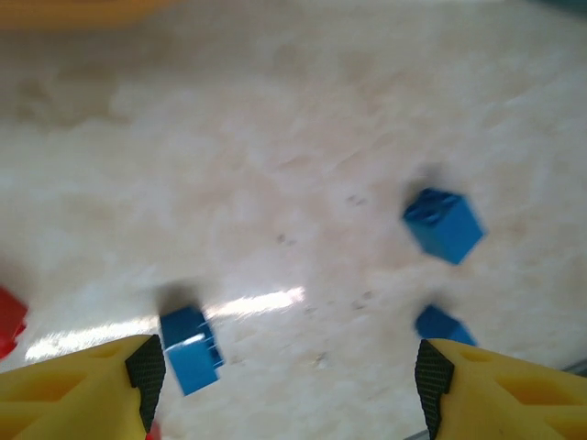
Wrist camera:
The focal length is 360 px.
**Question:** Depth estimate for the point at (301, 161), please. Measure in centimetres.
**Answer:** 21.2 centimetres

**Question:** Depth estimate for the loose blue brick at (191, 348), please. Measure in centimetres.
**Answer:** 17.7 centimetres

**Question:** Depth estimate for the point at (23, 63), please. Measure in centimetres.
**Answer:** 15.1 centimetres

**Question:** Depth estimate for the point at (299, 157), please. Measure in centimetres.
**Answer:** 21.1 centimetres

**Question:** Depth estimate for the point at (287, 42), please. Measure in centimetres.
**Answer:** 19.3 centimetres

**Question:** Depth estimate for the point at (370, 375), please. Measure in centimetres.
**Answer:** 27.4 centimetres

